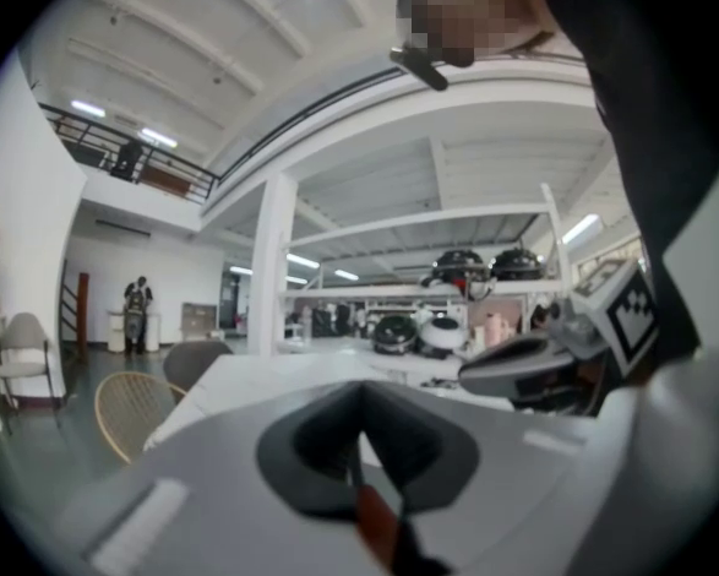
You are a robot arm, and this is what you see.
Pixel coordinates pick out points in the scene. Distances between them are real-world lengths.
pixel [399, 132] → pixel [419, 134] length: 15 cm.
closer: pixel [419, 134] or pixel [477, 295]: Pixel [477, 295].
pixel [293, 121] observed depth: 196 cm.
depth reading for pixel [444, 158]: 140 cm.
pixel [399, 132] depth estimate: 111 cm.
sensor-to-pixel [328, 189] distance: 220 cm.
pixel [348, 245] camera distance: 147 cm.
